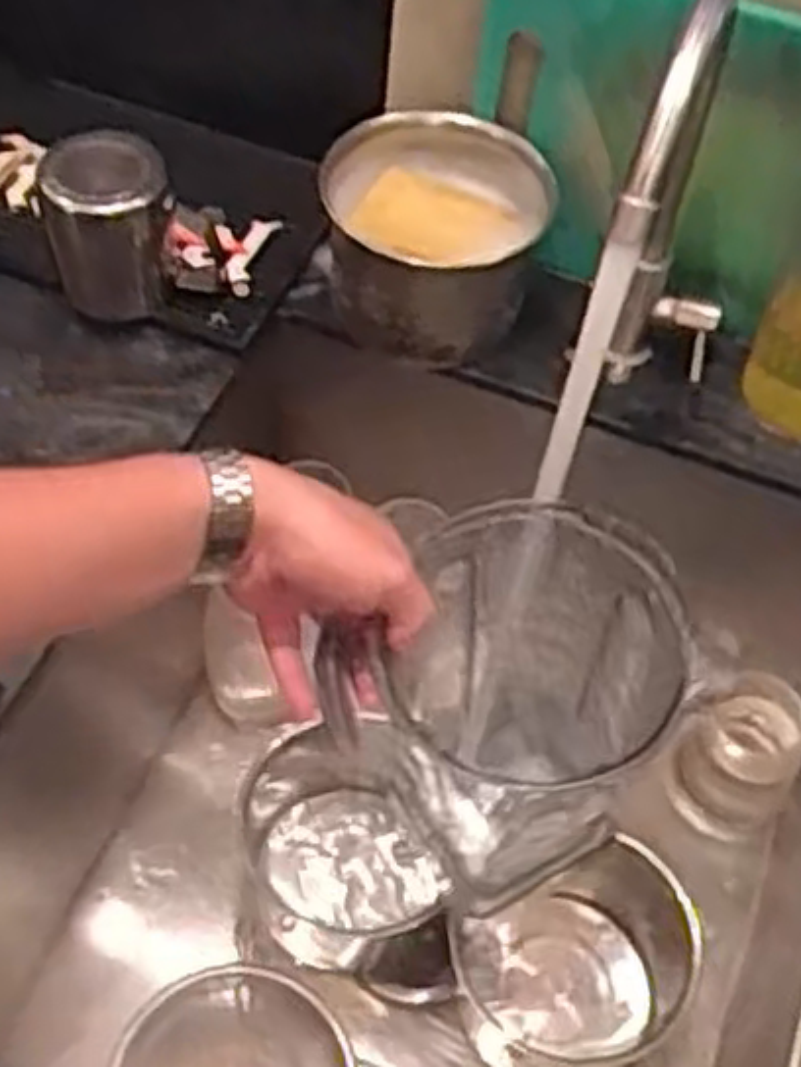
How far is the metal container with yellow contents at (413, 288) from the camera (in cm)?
83.8
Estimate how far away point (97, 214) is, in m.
0.79
